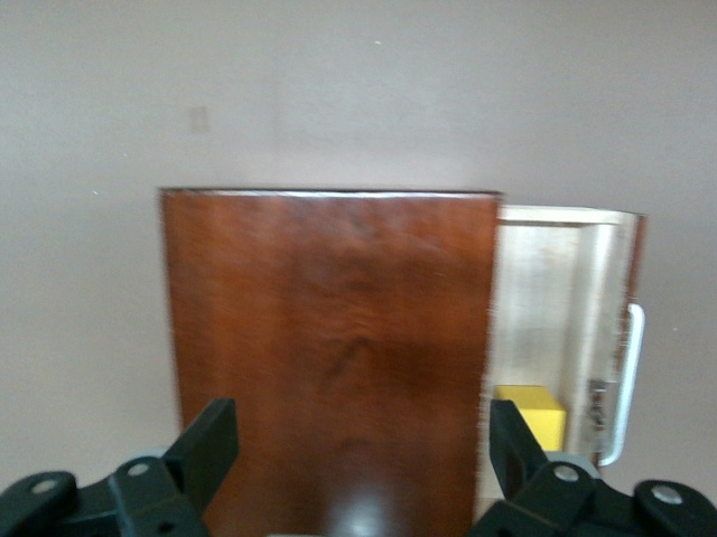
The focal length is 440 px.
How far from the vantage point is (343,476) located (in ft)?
1.212

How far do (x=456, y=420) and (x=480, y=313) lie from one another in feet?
0.300

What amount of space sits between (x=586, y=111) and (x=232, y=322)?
44.0 cm

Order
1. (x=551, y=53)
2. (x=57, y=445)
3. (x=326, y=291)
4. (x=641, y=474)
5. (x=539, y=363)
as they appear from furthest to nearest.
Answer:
(x=57, y=445), (x=641, y=474), (x=551, y=53), (x=539, y=363), (x=326, y=291)

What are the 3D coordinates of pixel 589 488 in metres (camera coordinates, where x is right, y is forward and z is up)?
(0.054, 0.102, -0.051)

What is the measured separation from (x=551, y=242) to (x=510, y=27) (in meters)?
0.250

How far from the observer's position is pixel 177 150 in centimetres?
52.8

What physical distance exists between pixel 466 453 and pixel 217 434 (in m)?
0.271

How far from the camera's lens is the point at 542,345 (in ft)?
1.405

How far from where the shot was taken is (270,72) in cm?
50.0

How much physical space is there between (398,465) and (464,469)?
55 millimetres

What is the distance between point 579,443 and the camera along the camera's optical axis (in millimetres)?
389

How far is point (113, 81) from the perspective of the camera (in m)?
0.516

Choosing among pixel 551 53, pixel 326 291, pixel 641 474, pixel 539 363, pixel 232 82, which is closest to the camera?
pixel 326 291

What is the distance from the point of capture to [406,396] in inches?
13.71

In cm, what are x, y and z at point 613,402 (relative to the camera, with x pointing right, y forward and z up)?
(21.4, 36.7, -11.0)

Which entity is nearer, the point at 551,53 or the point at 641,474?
the point at 551,53

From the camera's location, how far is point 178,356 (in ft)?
1.174

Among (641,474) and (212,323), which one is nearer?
(212,323)

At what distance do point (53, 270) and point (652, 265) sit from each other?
2.495 feet

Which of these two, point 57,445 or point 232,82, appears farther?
point 57,445

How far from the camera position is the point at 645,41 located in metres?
0.464

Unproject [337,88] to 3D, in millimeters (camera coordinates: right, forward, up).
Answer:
(-28, 499, 213)
